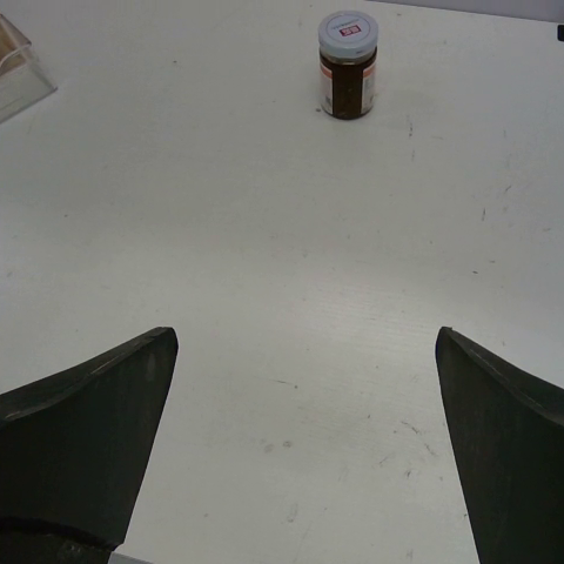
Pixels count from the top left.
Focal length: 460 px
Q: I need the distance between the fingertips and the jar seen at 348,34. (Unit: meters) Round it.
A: 0.41
